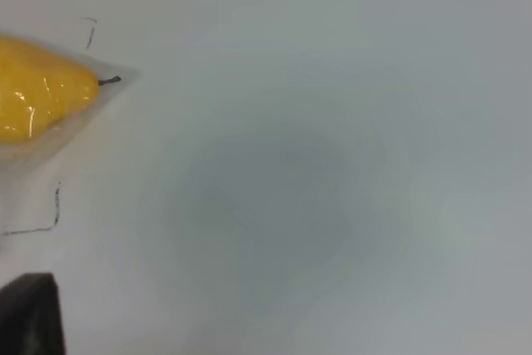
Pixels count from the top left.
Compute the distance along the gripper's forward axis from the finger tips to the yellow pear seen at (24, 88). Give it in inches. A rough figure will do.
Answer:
Approx. 14 inches.
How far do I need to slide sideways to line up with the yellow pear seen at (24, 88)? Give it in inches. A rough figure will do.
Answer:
Left: 7 inches.
